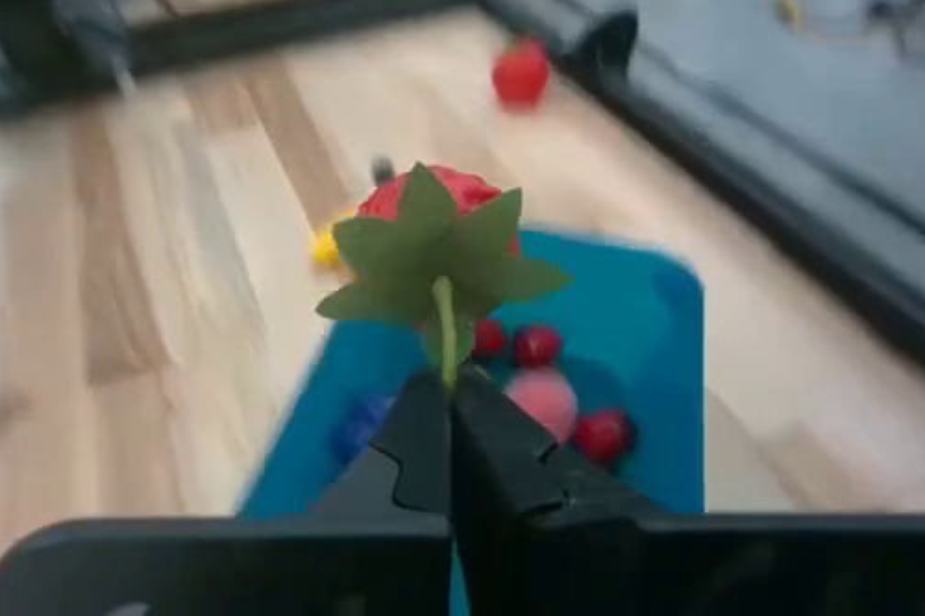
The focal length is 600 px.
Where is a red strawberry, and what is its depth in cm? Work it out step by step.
Position in the image: (602, 437)
Endpoints: (587, 416), (625, 454)
Apparent size = sqrt((625 - 587)^2 + (454 - 416)^2) = 54 px
Real size ≈ 2.0 cm
Distance = focal length * real size / apparent size = 600 * 2.0 / 54 = 22.2 cm
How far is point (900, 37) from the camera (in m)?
2.289
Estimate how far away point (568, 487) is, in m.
0.062
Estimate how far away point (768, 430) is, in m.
0.256
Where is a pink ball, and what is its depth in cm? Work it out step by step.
Position in the image: (541, 393)
Endpoints: (521, 372), (575, 426)
Apparent size = sqrt((575 - 521)^2 + (426 - 372)^2) = 76 px
Real size ≈ 2.9 cm
Distance = focal length * real size / apparent size = 600 * 2.9 / 76 = 22.9 cm
